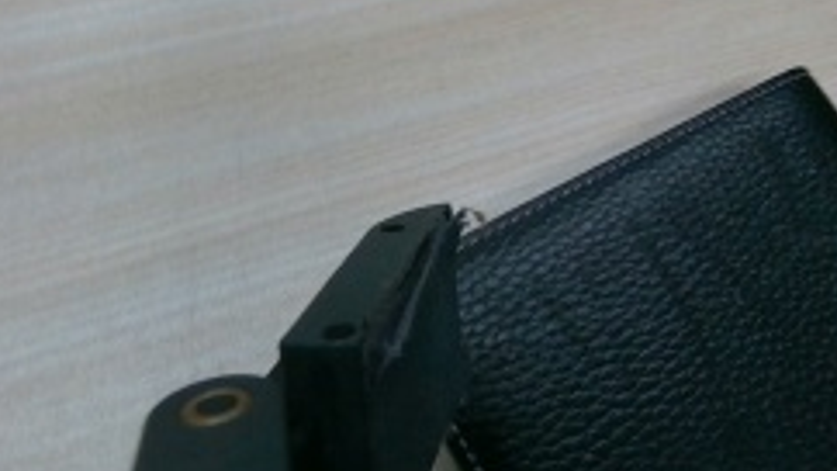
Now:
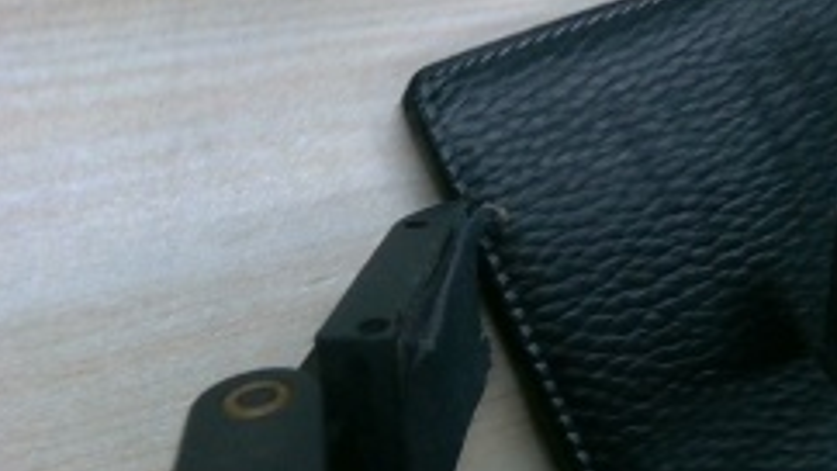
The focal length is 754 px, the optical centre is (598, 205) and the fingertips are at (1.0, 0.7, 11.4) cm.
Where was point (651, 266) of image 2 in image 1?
[583, 414]
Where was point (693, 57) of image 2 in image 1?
[599, 235]
